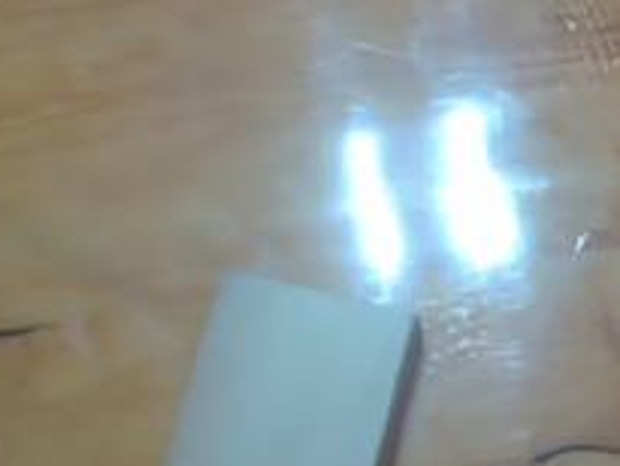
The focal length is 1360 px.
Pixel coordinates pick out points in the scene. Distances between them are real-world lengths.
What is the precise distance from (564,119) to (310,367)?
0.345 ft

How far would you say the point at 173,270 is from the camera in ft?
1.239

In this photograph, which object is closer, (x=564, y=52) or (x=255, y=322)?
(x=255, y=322)

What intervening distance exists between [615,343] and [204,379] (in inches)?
4.42

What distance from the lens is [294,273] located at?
0.374 metres

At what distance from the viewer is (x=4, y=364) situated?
1.246 ft

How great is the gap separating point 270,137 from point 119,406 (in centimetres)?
8.1

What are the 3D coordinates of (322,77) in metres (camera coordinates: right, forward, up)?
(0.003, 0.379, 0.043)

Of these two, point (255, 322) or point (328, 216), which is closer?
point (255, 322)

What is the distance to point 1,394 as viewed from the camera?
379 millimetres

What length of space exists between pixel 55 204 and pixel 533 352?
134 mm

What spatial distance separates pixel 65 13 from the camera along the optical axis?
0.389m

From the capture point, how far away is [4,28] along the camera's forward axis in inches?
15.36

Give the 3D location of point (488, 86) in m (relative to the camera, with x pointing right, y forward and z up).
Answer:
(0.048, 0.374, 0.040)

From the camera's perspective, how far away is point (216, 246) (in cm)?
37.7

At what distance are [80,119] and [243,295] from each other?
0.290 ft

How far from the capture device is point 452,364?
367 mm

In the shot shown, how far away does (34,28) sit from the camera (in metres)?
0.389

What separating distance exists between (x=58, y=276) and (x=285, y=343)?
0.085 meters

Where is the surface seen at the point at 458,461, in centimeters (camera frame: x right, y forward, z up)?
(3.9, 36.4, -6.1)
